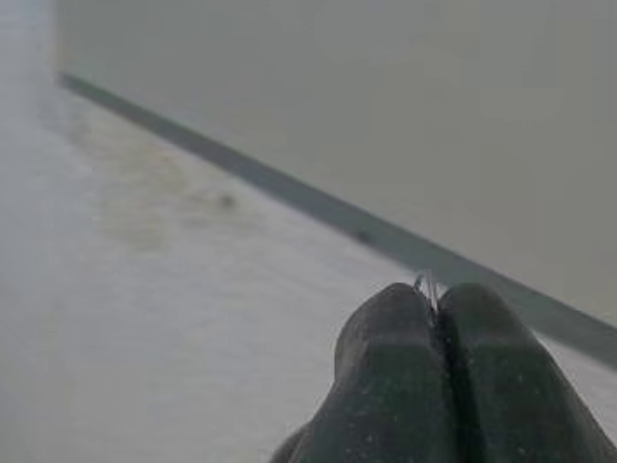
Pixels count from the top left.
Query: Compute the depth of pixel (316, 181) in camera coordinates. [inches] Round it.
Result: 7 in
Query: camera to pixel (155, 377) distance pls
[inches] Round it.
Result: 11 in
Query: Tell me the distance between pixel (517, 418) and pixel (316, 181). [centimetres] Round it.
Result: 13 cm
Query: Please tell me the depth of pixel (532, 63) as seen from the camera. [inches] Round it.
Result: 5 in
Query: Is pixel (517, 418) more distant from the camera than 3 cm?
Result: yes
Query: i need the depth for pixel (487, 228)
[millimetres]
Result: 155 mm
